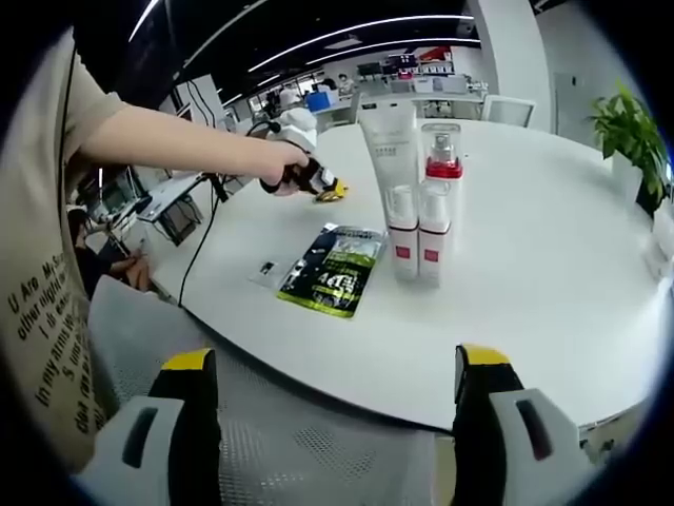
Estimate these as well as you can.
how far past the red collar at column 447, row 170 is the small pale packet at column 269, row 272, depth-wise ~16.0 cm
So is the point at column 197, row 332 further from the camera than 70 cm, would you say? No
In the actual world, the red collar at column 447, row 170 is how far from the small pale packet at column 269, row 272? ~28.8 cm
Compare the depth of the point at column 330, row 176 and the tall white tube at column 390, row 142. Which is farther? The point at column 330, row 176
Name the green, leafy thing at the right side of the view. A potted plant
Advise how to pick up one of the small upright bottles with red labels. Grip its sides gently, keeping it upright
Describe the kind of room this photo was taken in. An open-plan office
